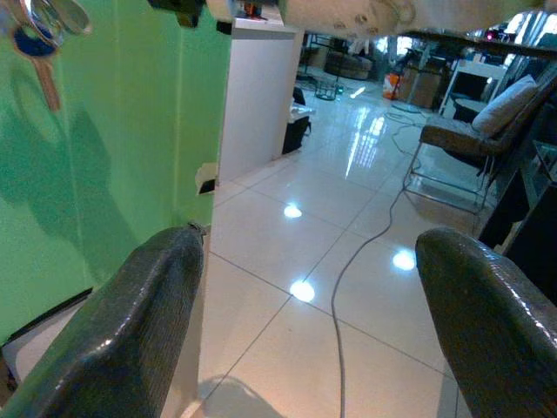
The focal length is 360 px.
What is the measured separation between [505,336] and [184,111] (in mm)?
350

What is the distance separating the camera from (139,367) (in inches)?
2.42

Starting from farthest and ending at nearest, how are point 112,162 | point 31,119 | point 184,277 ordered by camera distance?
point 112,162 > point 31,119 > point 184,277

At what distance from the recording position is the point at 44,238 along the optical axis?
0.960 ft

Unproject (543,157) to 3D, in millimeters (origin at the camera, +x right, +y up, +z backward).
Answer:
(795, 157, -1073)

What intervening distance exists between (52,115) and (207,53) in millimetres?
167

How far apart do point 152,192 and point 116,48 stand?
0.14 meters

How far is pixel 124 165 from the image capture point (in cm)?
32.3

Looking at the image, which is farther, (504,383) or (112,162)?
(112,162)

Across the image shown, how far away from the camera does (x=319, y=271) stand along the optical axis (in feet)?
3.92

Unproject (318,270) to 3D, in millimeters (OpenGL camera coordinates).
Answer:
(124, -208, -1199)

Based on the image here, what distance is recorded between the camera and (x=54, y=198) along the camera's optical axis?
0.28 meters

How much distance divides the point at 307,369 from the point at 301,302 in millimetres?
208

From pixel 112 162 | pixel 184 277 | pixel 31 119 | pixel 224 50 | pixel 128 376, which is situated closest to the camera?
pixel 128 376

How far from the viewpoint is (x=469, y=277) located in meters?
0.08

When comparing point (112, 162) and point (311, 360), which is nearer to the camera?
point (112, 162)

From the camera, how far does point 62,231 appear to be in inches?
11.90

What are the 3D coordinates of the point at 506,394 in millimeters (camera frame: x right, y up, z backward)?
(41, -33, -64)

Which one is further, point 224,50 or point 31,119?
point 224,50

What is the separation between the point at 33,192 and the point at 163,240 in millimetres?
246

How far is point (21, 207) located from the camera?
0.27m

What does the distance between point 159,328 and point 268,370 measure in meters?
0.89

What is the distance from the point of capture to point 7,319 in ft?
0.96
